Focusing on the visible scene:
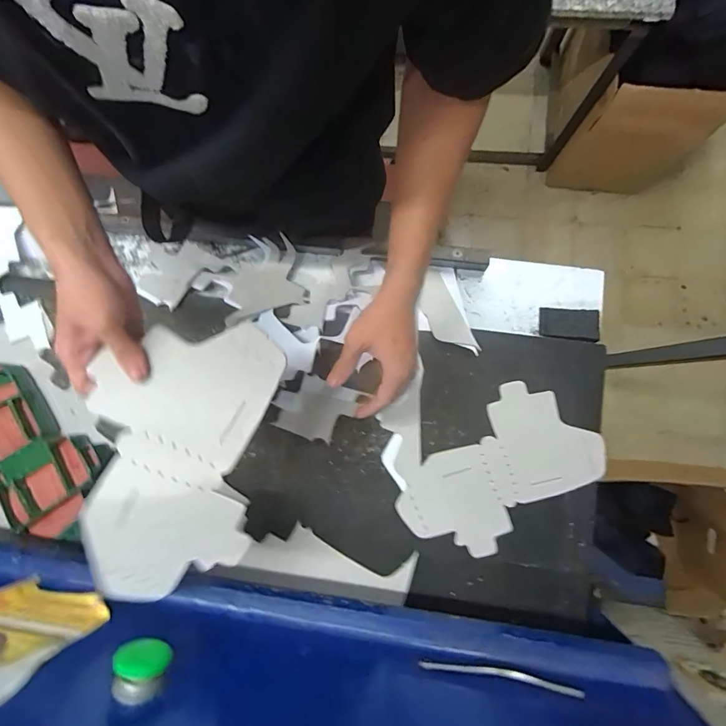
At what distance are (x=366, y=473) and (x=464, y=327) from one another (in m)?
0.254

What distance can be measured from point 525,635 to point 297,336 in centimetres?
45.4

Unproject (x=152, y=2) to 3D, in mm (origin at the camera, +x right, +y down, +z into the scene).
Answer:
(-108, -185, 203)

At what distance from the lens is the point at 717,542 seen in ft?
4.256

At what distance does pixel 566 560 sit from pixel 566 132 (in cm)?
149.7

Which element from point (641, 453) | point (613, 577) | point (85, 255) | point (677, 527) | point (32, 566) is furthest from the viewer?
point (641, 453)

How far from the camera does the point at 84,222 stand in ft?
1.203

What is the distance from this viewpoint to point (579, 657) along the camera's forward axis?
1.318 feet

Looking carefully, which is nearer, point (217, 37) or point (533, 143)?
point (217, 37)

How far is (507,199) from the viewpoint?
1.749m

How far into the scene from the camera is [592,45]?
1.474 m

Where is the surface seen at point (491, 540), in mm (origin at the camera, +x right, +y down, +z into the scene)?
(178, 246, 549)

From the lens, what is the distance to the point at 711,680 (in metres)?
0.408

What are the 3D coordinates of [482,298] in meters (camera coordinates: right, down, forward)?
(0.185, -0.100, 0.612)

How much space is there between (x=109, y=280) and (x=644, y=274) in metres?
2.061

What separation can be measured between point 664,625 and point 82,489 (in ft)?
2.642

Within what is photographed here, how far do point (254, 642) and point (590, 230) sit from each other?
1834mm

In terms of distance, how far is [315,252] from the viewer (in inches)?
25.01

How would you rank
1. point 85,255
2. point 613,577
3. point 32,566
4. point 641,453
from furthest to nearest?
point 641,453 → point 613,577 → point 32,566 → point 85,255

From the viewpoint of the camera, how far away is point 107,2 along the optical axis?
20.7 centimetres

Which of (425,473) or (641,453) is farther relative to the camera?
(641,453)

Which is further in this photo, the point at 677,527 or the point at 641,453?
the point at 641,453

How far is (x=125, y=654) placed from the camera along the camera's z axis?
1.035ft
